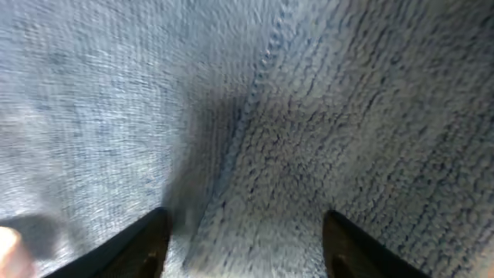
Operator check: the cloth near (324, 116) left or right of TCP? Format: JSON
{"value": "right"}
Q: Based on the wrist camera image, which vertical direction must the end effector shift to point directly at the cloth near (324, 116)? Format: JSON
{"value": "up"}
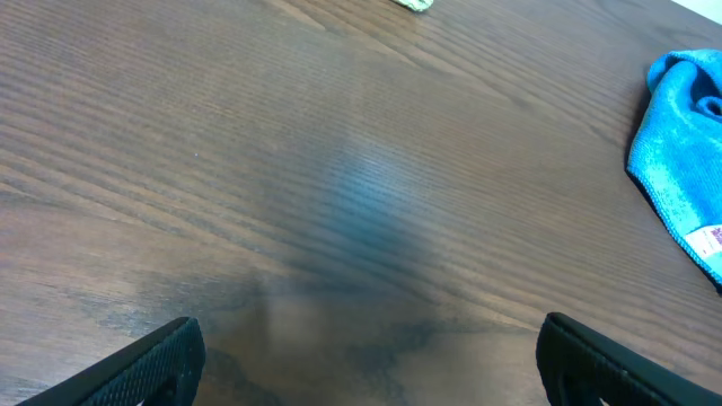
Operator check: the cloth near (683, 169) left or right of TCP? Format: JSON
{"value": "right"}
